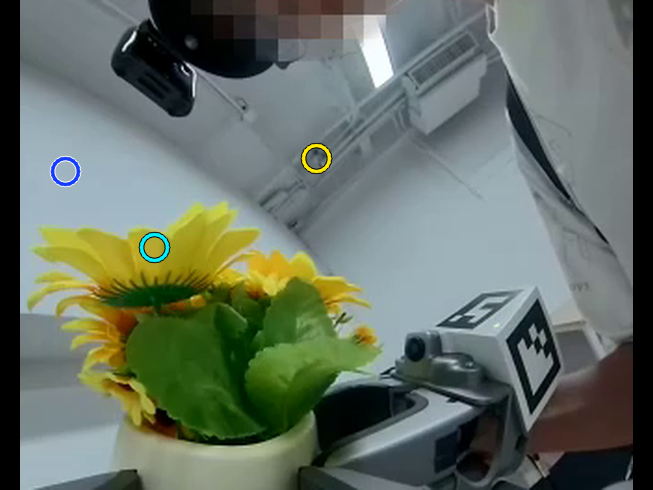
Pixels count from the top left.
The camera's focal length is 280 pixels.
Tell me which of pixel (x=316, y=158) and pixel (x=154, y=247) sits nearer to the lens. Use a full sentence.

In the comparison between pixel (x=316, y=158) and pixel (x=154, y=247), the closer to the camera is pixel (x=154, y=247).

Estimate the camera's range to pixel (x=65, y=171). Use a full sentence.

The scene depth at pixel (x=65, y=171) is 56 centimeters.

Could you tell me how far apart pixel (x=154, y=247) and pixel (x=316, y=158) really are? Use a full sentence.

From pixel (x=154, y=247) to pixel (x=316, y=158) it is 254 centimeters.

